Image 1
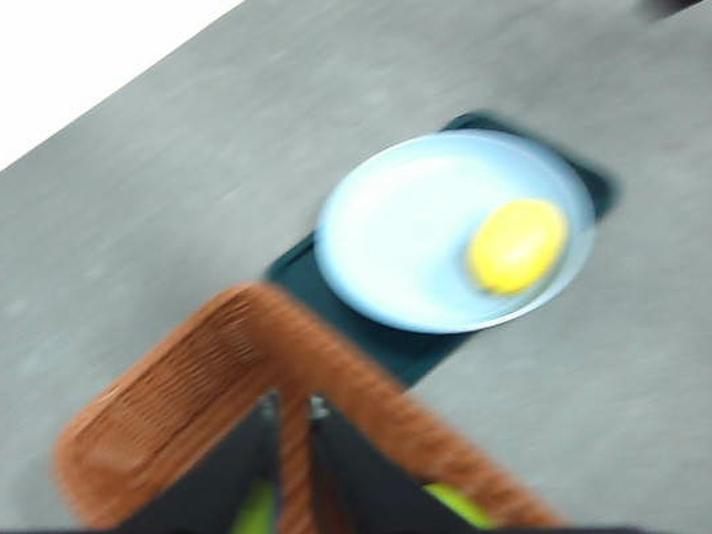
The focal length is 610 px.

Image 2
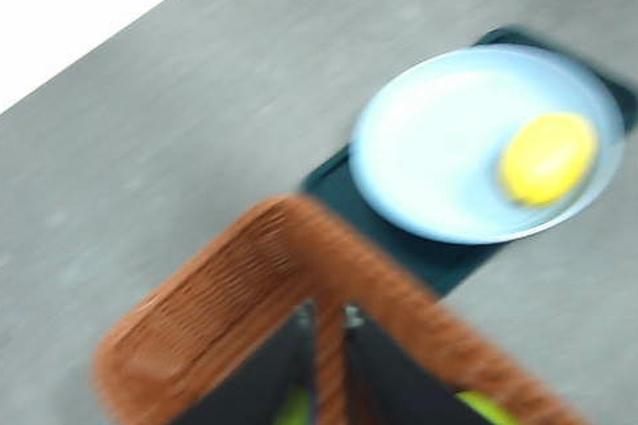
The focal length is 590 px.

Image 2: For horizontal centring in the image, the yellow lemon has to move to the left.
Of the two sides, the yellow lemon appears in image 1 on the right.
